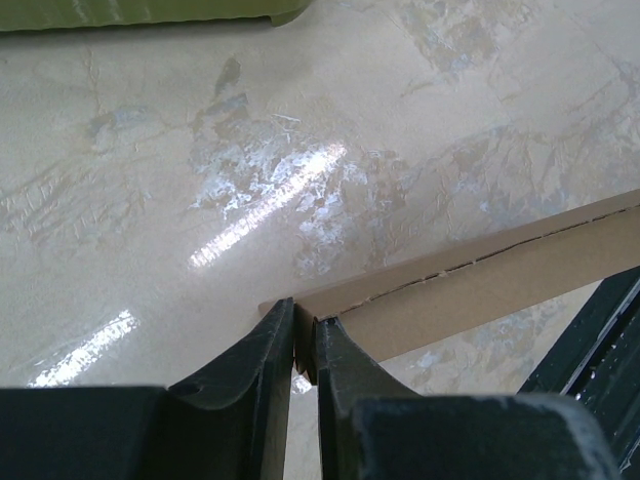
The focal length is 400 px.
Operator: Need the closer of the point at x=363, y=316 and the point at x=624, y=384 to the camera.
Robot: The point at x=363, y=316
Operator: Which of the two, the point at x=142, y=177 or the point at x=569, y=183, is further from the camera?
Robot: The point at x=569, y=183
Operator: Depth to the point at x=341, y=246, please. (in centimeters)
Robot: ~29.4 centimetres
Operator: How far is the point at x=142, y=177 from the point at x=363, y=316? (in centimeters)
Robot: ~19.7 centimetres
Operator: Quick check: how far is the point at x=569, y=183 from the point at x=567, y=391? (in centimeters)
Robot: ~18.0 centimetres
